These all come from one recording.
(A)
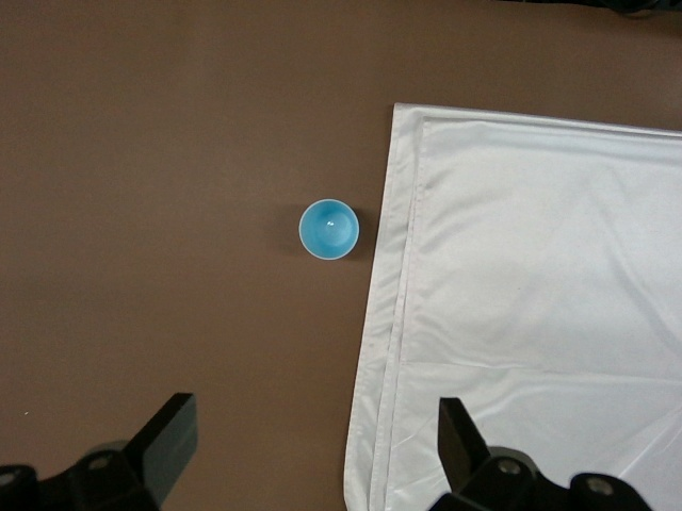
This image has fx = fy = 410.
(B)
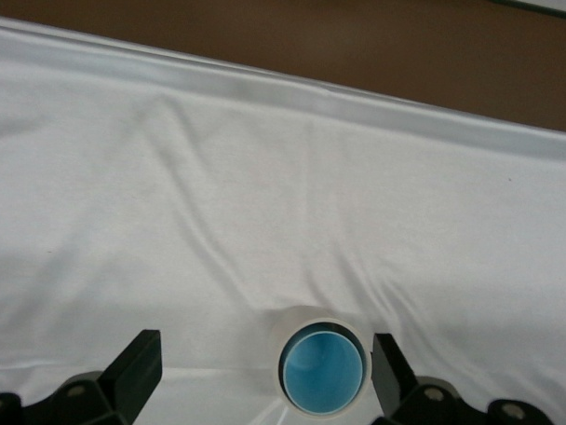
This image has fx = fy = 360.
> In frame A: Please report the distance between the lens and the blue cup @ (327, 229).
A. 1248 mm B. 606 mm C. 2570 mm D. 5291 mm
B. 606 mm
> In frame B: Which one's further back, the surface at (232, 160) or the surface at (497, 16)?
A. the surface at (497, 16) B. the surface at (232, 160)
A. the surface at (497, 16)
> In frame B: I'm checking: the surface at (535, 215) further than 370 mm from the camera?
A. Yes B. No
A. Yes
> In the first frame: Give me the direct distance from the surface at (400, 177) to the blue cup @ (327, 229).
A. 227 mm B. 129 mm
B. 129 mm
